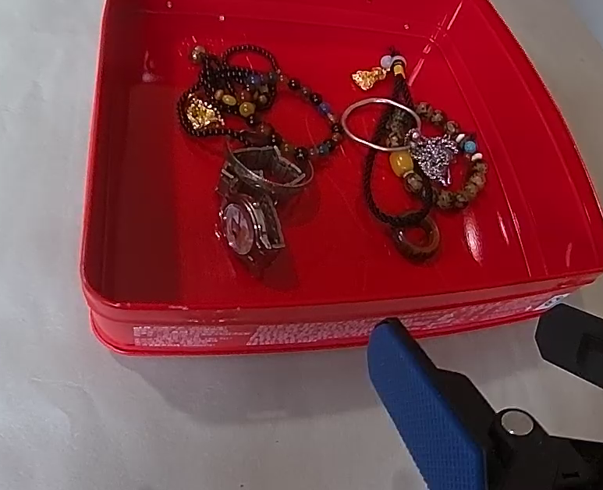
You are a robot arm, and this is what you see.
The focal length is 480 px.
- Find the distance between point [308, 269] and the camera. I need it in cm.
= 23.7
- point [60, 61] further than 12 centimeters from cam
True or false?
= True
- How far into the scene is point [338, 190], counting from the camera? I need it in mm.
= 262
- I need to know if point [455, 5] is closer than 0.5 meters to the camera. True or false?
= True
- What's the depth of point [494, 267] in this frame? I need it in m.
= 0.272
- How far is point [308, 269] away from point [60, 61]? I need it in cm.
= 19.1
